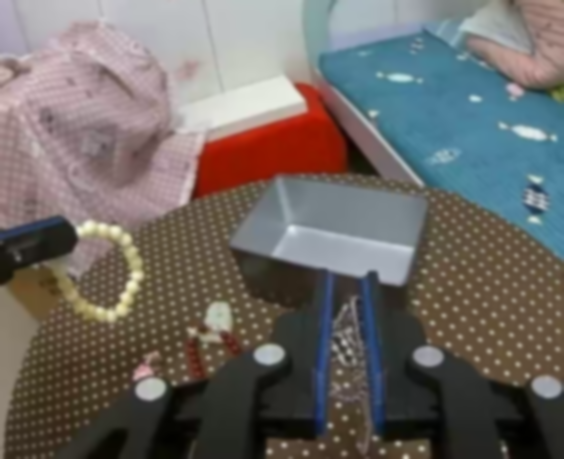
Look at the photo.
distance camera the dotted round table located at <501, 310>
27.3 cm.
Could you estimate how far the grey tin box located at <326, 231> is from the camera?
37.9 cm.
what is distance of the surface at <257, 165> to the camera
135.5 cm.
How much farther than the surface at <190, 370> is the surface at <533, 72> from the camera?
65.1 cm.
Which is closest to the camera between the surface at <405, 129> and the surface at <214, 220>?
The surface at <214, 220>.
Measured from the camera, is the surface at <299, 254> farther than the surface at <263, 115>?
No.
